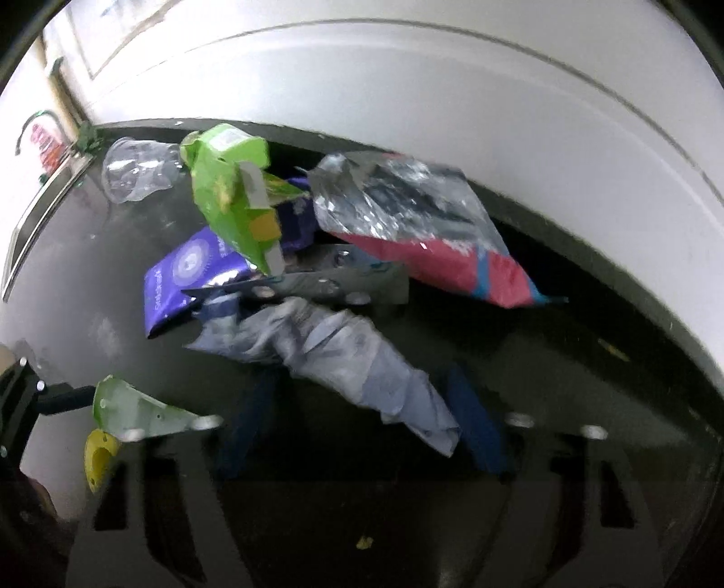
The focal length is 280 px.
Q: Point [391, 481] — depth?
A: About 10.2 cm.
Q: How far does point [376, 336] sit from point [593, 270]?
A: About 11.1 cm.
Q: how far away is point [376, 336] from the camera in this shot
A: About 11.9 cm.
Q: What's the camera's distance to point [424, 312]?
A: About 13.8 cm.
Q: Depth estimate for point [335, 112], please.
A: About 13.0 cm.
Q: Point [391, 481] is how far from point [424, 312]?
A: About 8.3 cm.
